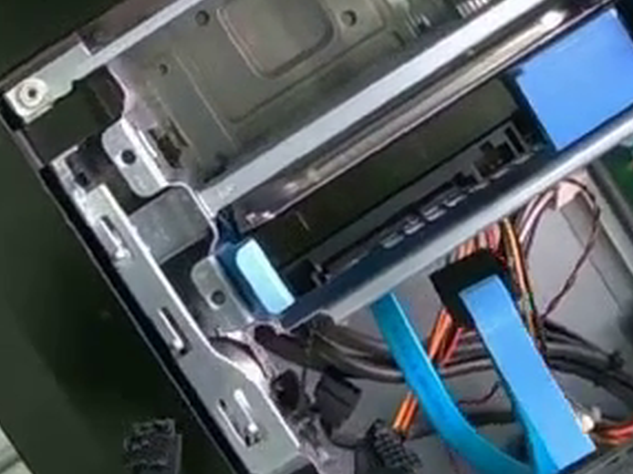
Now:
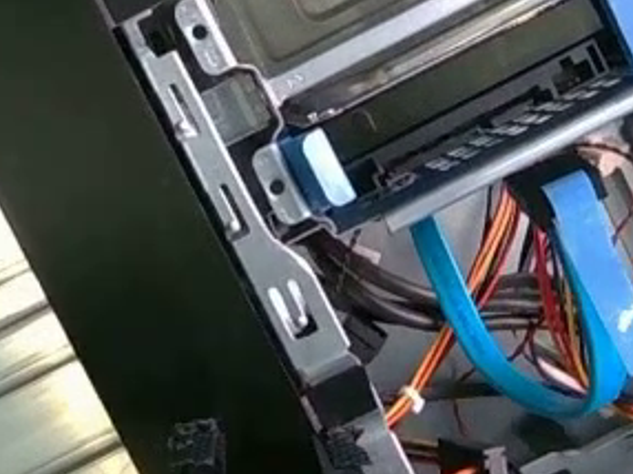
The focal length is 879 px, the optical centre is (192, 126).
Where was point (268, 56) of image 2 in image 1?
[227, 118]
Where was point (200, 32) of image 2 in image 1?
[128, 156]
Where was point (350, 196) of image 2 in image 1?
[288, 300]
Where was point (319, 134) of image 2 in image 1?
[252, 244]
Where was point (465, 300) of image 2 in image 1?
[424, 363]
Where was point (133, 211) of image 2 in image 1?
[78, 343]
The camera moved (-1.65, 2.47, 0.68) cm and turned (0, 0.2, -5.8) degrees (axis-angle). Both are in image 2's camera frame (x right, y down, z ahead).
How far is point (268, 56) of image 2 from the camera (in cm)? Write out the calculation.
In image 1: (227, 118)
Lens distortion: small
Corrected for the turn = (227, 118) rotated by (0, -0.2, 5.8) degrees = (225, 121)
Disparity in y = 121 - 56 = 65 px
Pixels from centre = 121 - 126 = -5 px
Depth = (focal length * move down - pixels from centre * move ahead) / disparity = (879 * 2.47 - (-5) * 0.68) / 65 = (2171.13 - (-3.4)) / 65 = 2174.53 / 65 = 33.5 cm
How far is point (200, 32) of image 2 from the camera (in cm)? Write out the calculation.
In image 1: (128, 156)
Lens distortion: small
Corrected for the turn = (128, 156) rotated by (0, -0.2, 5.8) degrees = (122, 149)
Disparity in y = 149 - 32 = 117 px
Pixels from centre = 149 - 126 = 23 px
Depth = (focal length * move down - pixels from centre * move ahead) / disparity = (879 * 2.47 - 23 * 0.68) / 117 = (2171.13 - 15.64) / 117 = 2155.49 / 117 = 18.4 cm
